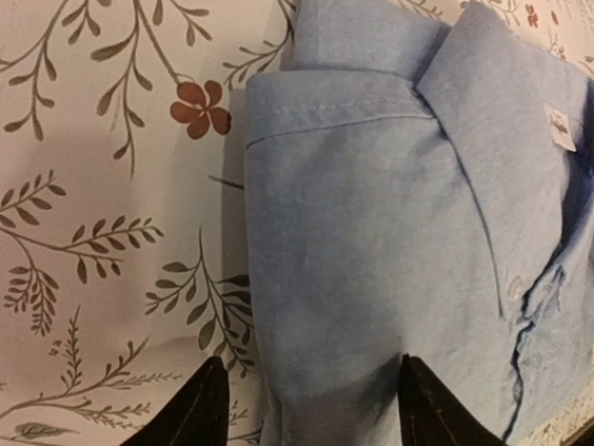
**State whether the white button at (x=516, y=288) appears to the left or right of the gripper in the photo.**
Right.

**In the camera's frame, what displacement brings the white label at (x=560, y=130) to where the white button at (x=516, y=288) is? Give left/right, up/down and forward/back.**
1.5 inches left, 2.8 inches down, 0.7 inches back.

